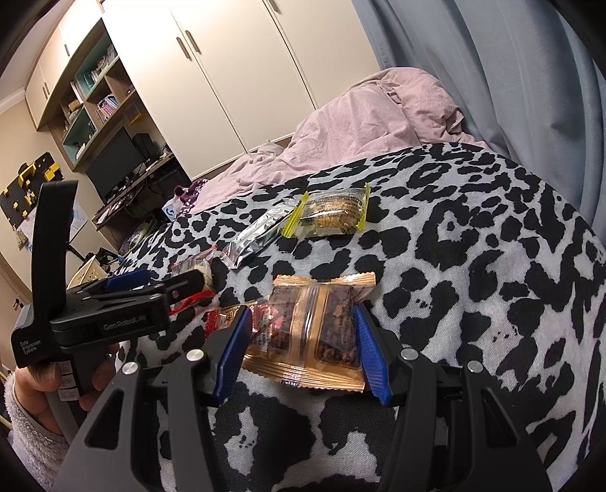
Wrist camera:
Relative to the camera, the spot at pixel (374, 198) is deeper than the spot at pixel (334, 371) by 11.1 centimetres.
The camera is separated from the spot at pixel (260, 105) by 102.7 centimetres.
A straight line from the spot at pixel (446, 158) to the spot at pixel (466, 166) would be 2.9 centimetres long.
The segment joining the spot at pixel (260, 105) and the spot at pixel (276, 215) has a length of 109.0 centimetres.
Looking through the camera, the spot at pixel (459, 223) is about 14.6 centimetres away.
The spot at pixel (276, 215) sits 22.5 centimetres from the camera.
